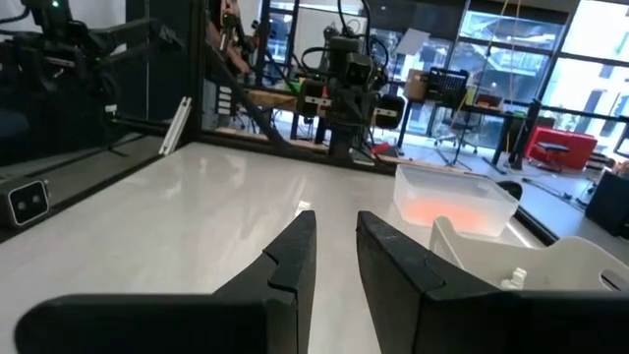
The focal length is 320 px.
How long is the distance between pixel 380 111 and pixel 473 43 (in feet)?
14.02

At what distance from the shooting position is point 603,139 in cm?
425.9

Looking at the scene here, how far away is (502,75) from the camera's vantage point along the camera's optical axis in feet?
13.55

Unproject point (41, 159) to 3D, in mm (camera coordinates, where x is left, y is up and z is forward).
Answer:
(488, 29, 572)

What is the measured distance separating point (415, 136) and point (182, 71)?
4.06 meters

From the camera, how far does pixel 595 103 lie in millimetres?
4158

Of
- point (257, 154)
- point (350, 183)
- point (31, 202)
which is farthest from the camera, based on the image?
point (257, 154)

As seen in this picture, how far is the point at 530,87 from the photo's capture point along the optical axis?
13.595 feet

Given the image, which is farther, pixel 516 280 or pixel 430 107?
pixel 430 107

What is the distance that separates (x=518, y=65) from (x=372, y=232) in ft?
16.43

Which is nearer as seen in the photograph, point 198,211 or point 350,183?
point 198,211

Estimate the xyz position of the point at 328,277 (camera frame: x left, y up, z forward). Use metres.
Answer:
(-0.020, -0.120, 0.377)

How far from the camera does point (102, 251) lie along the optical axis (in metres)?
0.36

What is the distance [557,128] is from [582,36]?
3.761 ft

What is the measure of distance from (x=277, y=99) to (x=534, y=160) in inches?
159.90

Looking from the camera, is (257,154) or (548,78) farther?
(548,78)

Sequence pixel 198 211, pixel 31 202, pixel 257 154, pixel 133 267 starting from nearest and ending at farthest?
pixel 133 267 → pixel 31 202 → pixel 198 211 → pixel 257 154

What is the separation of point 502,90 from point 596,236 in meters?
2.27

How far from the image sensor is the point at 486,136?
14.355 ft

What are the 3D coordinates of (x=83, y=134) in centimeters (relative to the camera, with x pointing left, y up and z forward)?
(51.6, 9.3, 71.5)

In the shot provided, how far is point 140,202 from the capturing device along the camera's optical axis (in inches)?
18.56

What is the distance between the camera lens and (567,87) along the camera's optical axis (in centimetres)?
413.7

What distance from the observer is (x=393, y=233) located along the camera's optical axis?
88 millimetres
